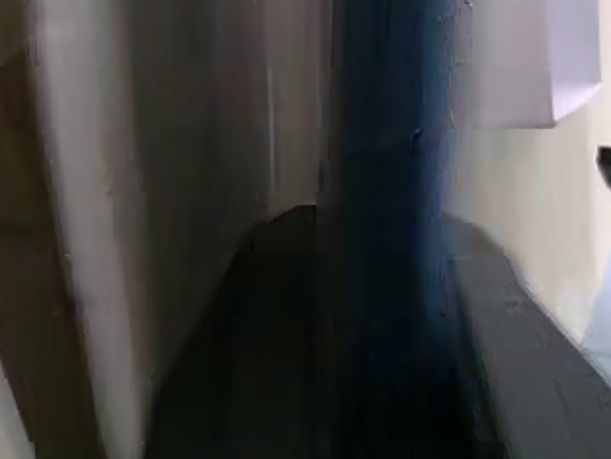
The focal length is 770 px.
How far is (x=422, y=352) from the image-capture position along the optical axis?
0.064 meters

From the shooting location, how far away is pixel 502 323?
0.070 meters

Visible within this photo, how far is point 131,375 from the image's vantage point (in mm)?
83

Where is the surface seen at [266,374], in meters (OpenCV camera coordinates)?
(-0.003, 0.012, 0.065)

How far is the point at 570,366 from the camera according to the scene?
6.7cm

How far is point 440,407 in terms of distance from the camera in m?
0.064

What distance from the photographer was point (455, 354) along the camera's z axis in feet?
0.216

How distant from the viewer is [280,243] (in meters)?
0.074

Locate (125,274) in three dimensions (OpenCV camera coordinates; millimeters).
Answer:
(-19, 5, 81)

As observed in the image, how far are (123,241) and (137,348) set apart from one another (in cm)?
1.2

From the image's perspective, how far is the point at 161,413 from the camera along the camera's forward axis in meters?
0.064

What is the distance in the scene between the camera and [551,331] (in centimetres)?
7.0

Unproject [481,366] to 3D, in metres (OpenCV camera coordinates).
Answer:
(0.015, 0.011, 0.065)
